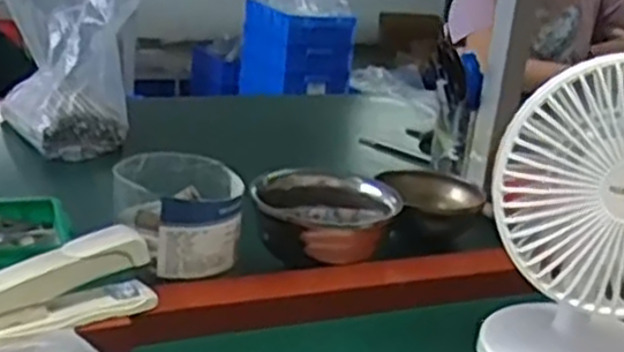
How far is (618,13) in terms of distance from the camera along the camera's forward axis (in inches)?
77.84

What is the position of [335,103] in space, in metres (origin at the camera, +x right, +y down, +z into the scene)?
(0.040, -0.125, 1.440)

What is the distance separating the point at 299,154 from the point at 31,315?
927 millimetres

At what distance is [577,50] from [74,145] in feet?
4.30

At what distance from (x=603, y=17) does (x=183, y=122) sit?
3.659ft

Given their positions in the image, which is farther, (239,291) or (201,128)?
(201,128)

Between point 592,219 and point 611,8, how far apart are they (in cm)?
159.4

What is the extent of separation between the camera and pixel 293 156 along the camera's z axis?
144.4 centimetres

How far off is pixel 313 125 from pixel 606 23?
0.95 meters

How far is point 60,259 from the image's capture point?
54.4 cm

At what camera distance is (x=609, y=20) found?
1990 millimetres

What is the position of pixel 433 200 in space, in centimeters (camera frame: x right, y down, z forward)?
(12.3, 2.5, 84.6)

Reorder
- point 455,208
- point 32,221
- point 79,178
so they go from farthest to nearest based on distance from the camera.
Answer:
point 79,178
point 455,208
point 32,221

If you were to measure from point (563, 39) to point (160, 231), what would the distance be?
1.48 meters

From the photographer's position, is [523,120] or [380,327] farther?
[380,327]

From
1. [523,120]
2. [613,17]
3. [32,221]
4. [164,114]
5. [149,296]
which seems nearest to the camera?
[523,120]

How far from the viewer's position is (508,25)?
3.004 ft

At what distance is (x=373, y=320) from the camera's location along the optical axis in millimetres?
628

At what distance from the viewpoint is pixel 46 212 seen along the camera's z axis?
0.68 metres

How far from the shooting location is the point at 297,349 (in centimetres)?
58.9

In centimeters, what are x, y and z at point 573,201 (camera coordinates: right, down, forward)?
(16.7, 1.6, 53.1)

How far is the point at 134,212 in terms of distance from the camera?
2.078ft
